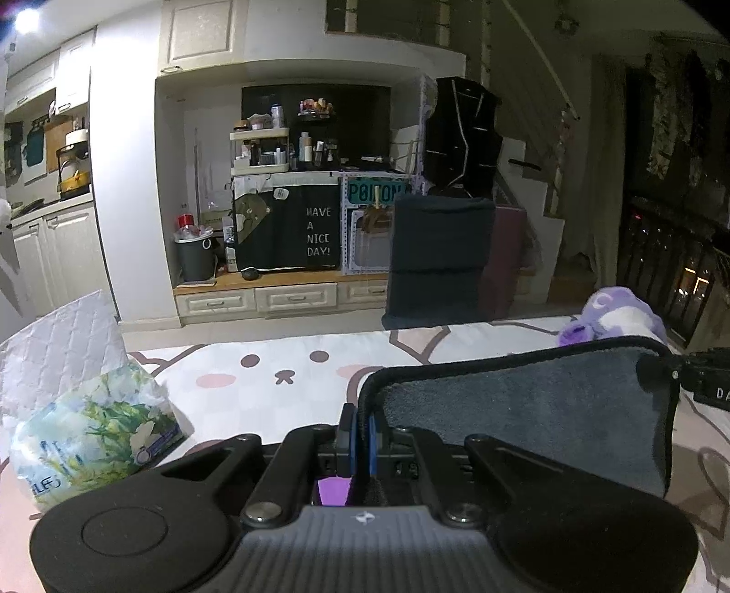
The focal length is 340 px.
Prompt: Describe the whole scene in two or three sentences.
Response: In a home interior, a black gripper reaches over a white surface printed with cartoon faces, where a grey cloth with black edging is stretched toward another black device at the right edge. A floral-patterned pack with white quilted sheets sits on the left, and a purple and white plush toy is on the right. Behind them are chairs, white cabinets, a cluttered counter with a blackboard-style sign, and a staircase.

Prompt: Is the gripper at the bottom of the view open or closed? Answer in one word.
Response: Closed

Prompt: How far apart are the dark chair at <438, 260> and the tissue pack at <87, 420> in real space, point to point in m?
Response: 1.08 m

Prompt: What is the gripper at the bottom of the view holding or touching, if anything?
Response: A grey cloth with black edging

